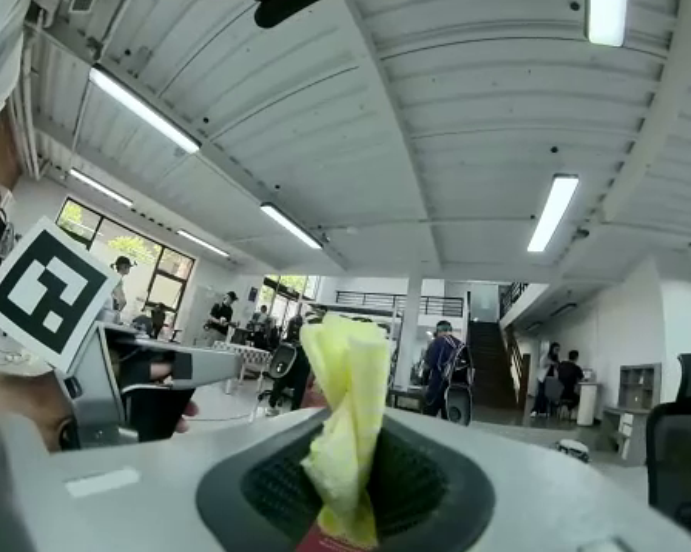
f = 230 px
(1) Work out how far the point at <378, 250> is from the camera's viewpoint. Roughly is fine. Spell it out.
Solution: Three hundred ninety centimetres
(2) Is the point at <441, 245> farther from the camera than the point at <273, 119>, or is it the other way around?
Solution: The point at <441, 245>
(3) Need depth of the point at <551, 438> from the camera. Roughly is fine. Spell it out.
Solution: Two hundred thirteen centimetres
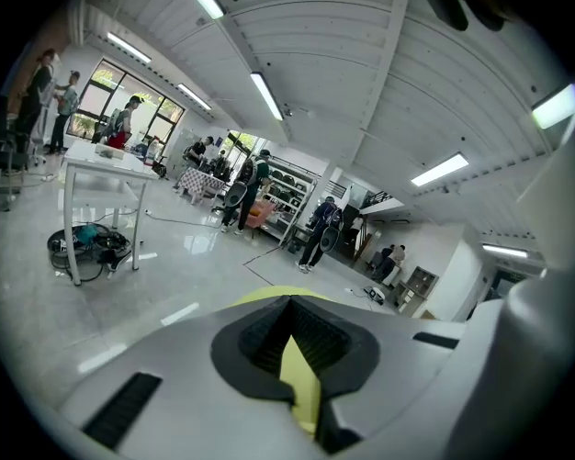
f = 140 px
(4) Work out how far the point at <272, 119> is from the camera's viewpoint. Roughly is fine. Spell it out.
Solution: Two hundred ninety-two centimetres
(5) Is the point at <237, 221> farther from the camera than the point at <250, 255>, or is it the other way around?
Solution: The point at <237, 221>
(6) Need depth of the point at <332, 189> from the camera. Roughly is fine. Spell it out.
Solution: Six hundred six centimetres
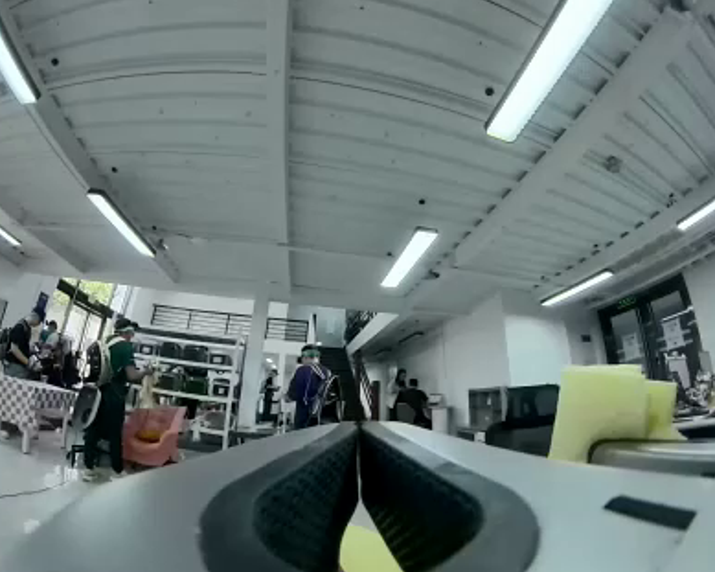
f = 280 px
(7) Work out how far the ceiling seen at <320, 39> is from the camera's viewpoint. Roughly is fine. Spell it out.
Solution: One hundred twenty centimetres
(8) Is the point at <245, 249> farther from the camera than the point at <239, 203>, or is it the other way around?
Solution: The point at <245, 249>
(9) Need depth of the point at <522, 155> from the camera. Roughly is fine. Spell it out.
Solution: One hundred eighty-three centimetres
